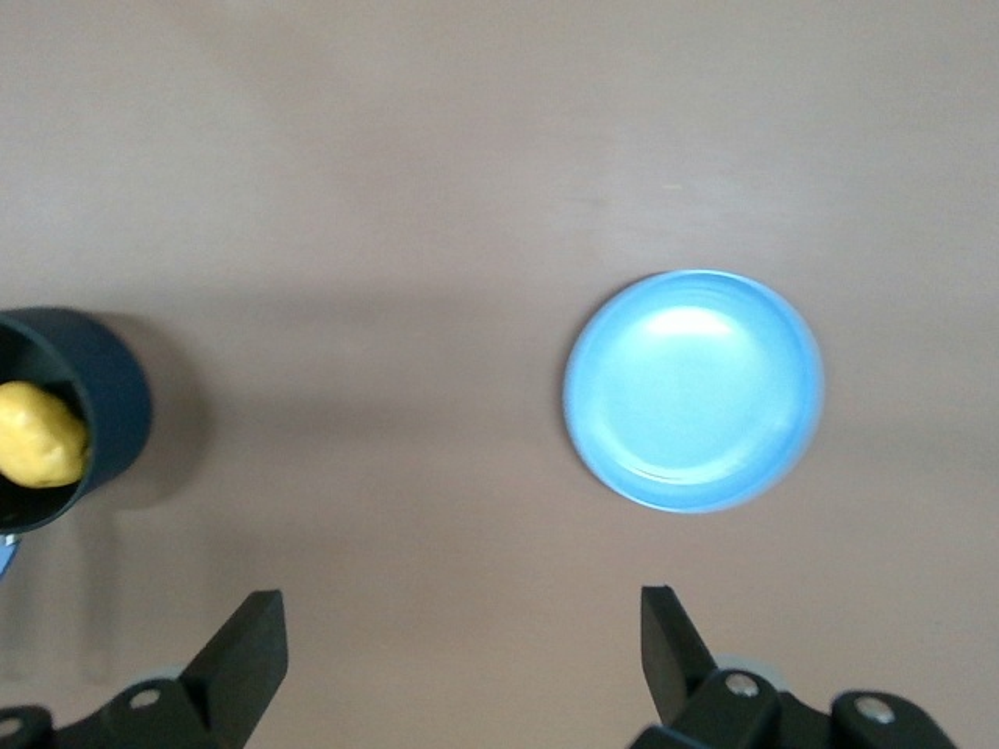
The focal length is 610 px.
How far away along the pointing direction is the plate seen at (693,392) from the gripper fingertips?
0.332 meters
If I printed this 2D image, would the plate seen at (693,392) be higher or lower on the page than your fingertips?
Higher
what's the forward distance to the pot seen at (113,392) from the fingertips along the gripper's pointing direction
0.305 meters
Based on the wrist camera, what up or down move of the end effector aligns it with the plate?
Up 0.009 meters
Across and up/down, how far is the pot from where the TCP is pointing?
Left 0.288 meters / up 0.013 meters
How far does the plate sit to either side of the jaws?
Right 0.170 meters
